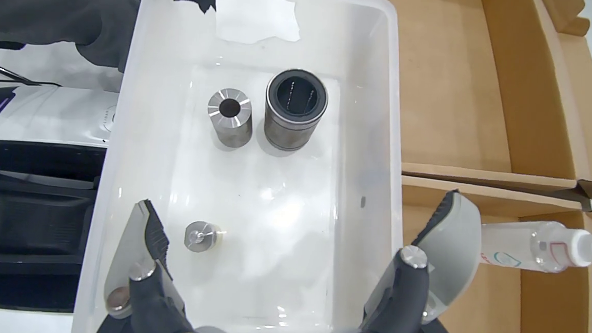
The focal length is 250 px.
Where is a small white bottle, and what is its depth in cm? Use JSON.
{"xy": [548, 250], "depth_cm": 16.5}
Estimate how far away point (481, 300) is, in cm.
25.5
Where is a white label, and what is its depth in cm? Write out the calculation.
Pixel: (256, 21)
Opposite edges: (215, 16), (295, 16)
Span in the image = 295 − 215 = 80 px
True span ≈ 7.1 cm
Distance from the camera = focal length × true span ÷ span in the image = 250 × 7.1 ÷ 80 = 22.2 cm
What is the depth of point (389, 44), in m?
0.188
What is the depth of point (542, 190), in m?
0.220
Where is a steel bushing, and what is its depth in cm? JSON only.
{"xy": [229, 116], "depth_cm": 22.5}
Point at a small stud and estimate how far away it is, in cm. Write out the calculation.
Pixel: (200, 237)
Opposite edges: (186, 227), (214, 246)
Span in the image = √((214 − 186)² + (246 − 227)²) = 34 px
True span ≈ 2.7 cm
Distance from the camera = focal length × true span ÷ span in the image = 250 × 2.7 ÷ 34 = 19.9 cm
